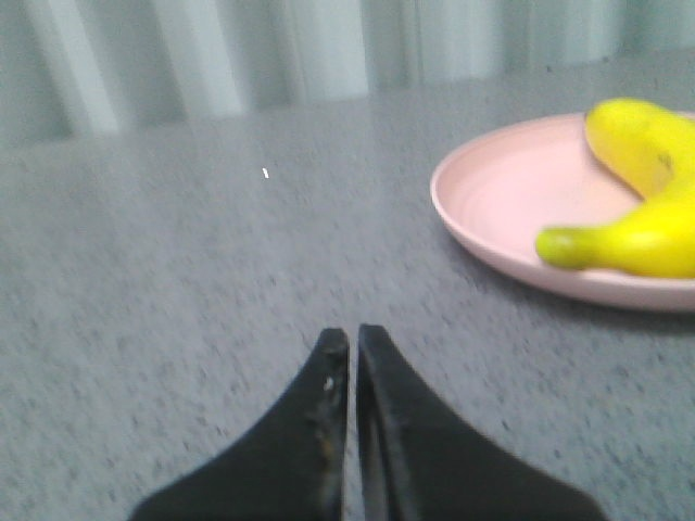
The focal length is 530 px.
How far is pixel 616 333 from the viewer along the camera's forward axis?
0.221 metres

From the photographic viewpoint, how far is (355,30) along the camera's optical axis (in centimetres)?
61.4

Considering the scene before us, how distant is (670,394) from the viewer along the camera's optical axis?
19.0 cm

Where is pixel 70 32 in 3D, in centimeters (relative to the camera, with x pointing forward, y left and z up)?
(59.2, 30.5, 22.7)

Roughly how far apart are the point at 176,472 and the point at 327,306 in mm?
102

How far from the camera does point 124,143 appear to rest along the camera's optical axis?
580mm

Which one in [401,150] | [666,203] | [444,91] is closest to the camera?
[666,203]

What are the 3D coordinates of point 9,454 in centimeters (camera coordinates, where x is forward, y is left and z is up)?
(20.3, 12.7, -8.1)

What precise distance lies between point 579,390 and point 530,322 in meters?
0.041

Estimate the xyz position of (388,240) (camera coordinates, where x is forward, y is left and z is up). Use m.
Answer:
(0.315, -0.024, -0.001)

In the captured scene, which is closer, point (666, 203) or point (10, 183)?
point (666, 203)

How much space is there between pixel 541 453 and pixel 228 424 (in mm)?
111

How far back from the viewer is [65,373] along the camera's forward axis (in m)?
0.242

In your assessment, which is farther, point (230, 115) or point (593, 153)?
point (230, 115)

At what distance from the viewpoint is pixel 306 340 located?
9.52 inches

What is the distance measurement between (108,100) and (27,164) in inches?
4.88

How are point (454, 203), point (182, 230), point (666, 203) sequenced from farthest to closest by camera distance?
1. point (182, 230)
2. point (454, 203)
3. point (666, 203)

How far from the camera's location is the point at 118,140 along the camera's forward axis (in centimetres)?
59.7

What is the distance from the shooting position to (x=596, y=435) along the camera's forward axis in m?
0.179

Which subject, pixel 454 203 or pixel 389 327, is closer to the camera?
pixel 389 327

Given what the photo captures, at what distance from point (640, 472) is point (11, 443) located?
0.731ft

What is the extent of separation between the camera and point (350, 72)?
0.635 m

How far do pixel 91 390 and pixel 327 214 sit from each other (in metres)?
0.179
